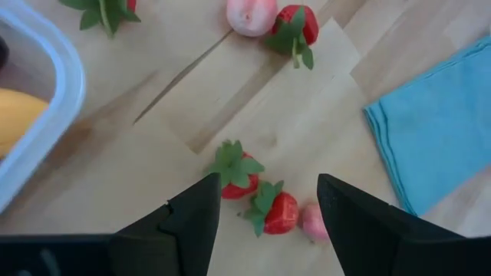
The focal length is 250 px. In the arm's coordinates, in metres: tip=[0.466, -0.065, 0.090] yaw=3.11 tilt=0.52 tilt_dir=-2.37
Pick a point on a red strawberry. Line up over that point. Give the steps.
Red strawberry: at (238, 167)
Spot straight below the gripper: (237, 173)
Gap right in the picture ≈ 0.002 m
Gap up in the picture ≈ 0.003 m
Picture right, in the arm's axes = (cos(yaw), sin(yaw)) = (cos(3.11), sin(3.11)) = (-1.000, 0.032)
Picture up, in the arm's axes = (-sin(yaw), cos(yaw)) = (-0.032, -1.000)
Move = gap right · picture right + gap up · picture up = 0.002 · (-1.000, 0.032) + 0.003 · (-0.032, -1.000) = (-0.002, -0.003) m
Goal = tip + move = (0.466, -0.065) + (-0.002, -0.003) = (0.464, -0.068) m
Length of the move = √((-0.002)² + (-0.003)²) = 0.004 m
Lined up before moving (within 0.02 m)? 0.004 < 0.02, so yes
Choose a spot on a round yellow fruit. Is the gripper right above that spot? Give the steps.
Round yellow fruit: at (23, 107)
Spot straight below the gripper: (237, 173)
Gap right in the picture ≈ -0.111 m
Gap up in the picture ≈ 0.038 m
Picture right, in the arm's axes = (cos(yaw), sin(yaw)) = (cos(3.11), sin(3.11)) = (-1.000, 0.032)
Picture up, in the arm's axes = (-sin(yaw), cos(yaw)) = (-0.032, -1.000)
Move = gap right · picture right + gap up · picture up = -0.111 · (-1.000, 0.032) + 0.038 · (-0.032, -1.000) = (0.110, -0.042) m
Goal = tip + move = (0.466, -0.065) + (0.110, -0.042) = (0.576, -0.107) m
Length of the move = √(0.110² + (-0.042)²) = 0.118 m
Lined up (within 0.02 m)? 0.118 ≥ 0.02, so no
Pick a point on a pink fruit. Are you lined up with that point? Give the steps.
Pink fruit: at (251, 14)
Spot straight below the gripper: (237, 173)
Gap right in the picture ≈ 0.009 m
Gap up in the picture ≈ 0.098 m
Picture right, in the arm's axes = (cos(yaw), sin(yaw)) = (cos(3.11), sin(3.11)) = (-1.000, 0.032)
Picture up, in the arm's axes = (-sin(yaw), cos(yaw)) = (-0.032, -1.000)
Move = gap right · picture right + gap up · picture up = 0.009 · (-1.000, 0.032) + 0.098 · (-0.032, -1.000) = (-0.012, -0.098) m
Goal = tip + move = (0.466, -0.065) + (-0.012, -0.098) = (0.454, -0.163) m
Length of the move = √((-0.012)² + (-0.098)²) = 0.099 m
Lined up (within 0.02 m)? 0.099 ≥ 0.02, so no
